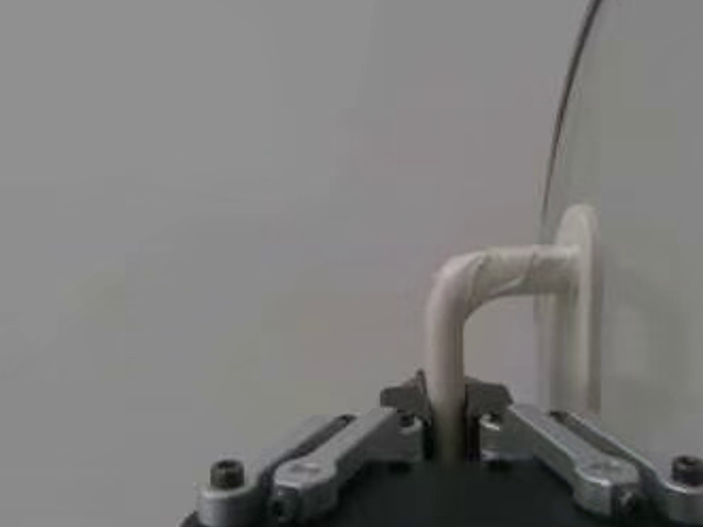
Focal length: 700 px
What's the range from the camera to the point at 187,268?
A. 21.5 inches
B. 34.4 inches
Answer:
A
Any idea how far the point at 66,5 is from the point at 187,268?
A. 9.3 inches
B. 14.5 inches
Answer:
A
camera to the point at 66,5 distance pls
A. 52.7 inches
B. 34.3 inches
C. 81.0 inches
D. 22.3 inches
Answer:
D
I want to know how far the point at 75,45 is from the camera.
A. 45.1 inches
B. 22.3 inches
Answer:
B
